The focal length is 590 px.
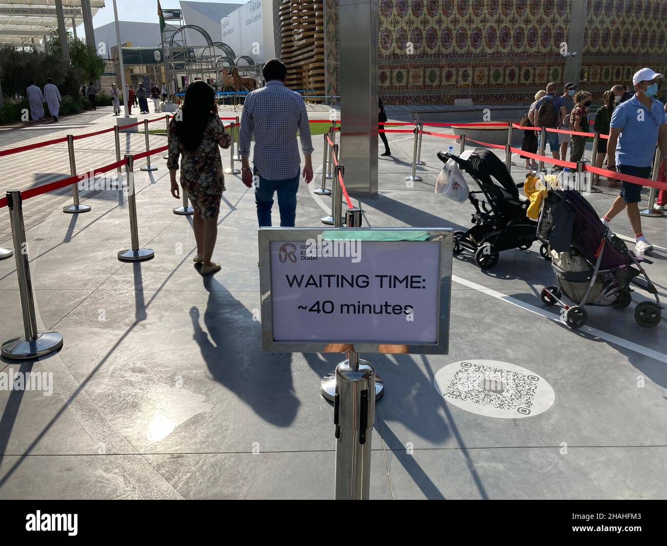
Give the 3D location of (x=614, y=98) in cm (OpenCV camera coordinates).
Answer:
(524, -326, 1093)

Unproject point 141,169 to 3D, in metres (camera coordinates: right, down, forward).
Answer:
(-4.29, -2.32, 13.08)

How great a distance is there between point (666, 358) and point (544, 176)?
73.7 inches

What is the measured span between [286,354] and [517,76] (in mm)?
33354

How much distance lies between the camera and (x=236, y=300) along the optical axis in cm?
551

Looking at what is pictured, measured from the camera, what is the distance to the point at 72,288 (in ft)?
19.1

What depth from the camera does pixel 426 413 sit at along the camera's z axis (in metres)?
3.59

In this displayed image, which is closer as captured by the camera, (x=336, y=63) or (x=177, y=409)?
(x=177, y=409)

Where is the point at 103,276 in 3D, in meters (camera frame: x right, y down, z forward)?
(-2.42, 0.04, 6.16)

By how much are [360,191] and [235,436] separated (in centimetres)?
733

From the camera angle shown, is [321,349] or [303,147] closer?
[321,349]

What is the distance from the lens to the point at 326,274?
2135 mm

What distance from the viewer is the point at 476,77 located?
33.2 metres

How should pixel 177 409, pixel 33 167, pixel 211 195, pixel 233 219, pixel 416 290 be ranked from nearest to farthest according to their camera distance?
pixel 416 290
pixel 177 409
pixel 211 195
pixel 233 219
pixel 33 167

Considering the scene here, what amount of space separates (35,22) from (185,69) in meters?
18.1

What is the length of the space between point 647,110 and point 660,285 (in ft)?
6.84

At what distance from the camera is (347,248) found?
2090mm

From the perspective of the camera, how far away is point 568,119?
13961mm

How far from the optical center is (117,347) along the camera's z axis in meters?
4.52

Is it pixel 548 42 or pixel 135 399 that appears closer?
pixel 135 399

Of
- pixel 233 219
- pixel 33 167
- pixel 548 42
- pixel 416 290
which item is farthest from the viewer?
pixel 548 42

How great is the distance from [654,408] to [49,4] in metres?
49.5

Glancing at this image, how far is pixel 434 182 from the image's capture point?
11578 millimetres
